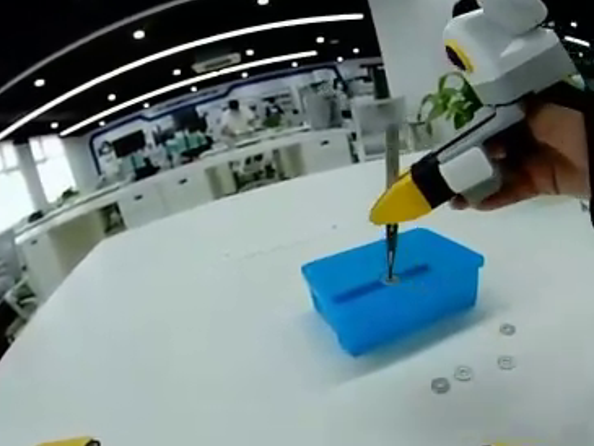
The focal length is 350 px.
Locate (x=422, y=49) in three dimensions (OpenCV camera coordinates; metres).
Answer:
(1.225, -1.785, 2.987)

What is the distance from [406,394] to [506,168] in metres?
0.186

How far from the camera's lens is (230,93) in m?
5.225

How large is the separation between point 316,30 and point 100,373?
217.11 inches

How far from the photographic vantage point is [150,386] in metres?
0.309

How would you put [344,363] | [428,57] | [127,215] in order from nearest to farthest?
[344,363], [127,215], [428,57]

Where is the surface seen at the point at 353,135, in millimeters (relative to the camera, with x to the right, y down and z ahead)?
(483, -758, 2874)

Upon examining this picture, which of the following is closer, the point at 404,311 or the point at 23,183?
the point at 404,311

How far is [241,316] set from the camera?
40.7cm

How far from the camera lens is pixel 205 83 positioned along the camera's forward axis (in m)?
5.097

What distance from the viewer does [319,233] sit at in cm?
61.5

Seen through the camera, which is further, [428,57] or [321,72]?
[321,72]

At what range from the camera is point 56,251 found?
2560 mm

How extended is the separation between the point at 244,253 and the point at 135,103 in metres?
5.479

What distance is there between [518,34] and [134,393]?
44.5 centimetres

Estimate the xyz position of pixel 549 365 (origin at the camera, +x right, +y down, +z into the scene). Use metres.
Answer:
(0.217, 0.110, 0.216)

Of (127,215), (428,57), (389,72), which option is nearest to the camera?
(127,215)

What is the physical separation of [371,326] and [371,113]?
278.4 cm

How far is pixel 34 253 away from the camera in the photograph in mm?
2489

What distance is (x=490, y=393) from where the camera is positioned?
0.213 m

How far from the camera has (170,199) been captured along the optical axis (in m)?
2.621

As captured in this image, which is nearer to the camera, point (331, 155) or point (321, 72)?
point (331, 155)

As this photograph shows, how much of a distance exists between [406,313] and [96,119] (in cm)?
606.5
